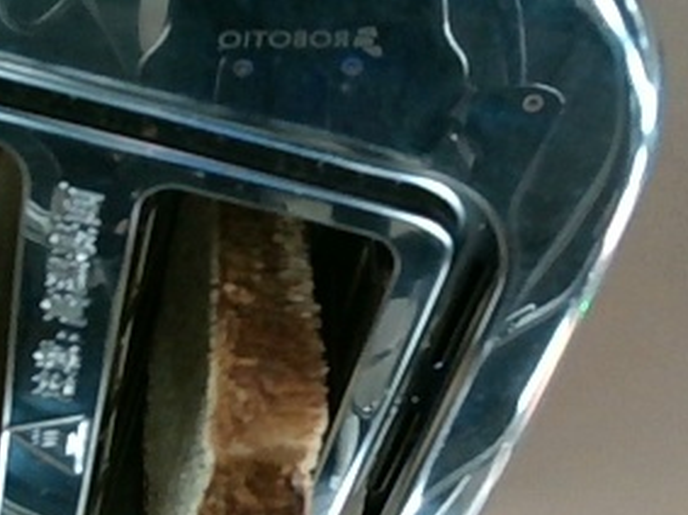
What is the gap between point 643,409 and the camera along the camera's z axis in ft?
1.294

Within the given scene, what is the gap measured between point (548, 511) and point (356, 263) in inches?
12.89

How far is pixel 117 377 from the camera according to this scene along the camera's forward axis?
0.149 m

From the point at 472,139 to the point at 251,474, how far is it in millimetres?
55

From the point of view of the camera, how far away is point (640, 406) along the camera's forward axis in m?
0.394

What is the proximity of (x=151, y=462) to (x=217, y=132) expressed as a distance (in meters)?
0.091

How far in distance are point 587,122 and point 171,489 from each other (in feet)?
0.338

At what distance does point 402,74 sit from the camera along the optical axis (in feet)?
0.371

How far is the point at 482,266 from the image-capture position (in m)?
0.131

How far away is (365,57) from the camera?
112 mm

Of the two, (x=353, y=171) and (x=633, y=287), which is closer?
(x=353, y=171)

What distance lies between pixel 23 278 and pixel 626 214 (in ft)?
0.277

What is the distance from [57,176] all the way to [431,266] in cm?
5.2

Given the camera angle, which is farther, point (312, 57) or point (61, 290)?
point (61, 290)

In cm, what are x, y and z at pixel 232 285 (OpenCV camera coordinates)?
(-1.7, 0.4, 14.4)

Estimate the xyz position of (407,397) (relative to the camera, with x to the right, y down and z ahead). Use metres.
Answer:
(0.010, 0.022, 0.146)

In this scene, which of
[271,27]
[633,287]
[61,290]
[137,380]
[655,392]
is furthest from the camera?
[655,392]

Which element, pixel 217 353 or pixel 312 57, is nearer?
pixel 312 57

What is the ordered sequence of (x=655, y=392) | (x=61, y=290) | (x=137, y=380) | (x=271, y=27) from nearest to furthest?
1. (x=271, y=27)
2. (x=61, y=290)
3. (x=137, y=380)
4. (x=655, y=392)

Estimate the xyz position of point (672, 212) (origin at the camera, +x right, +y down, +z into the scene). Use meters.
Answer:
(0.117, -0.016, 0.340)

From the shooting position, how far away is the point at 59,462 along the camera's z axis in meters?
0.155

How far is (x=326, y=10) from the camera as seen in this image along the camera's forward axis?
4.27 inches

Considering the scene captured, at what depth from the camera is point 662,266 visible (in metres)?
0.353
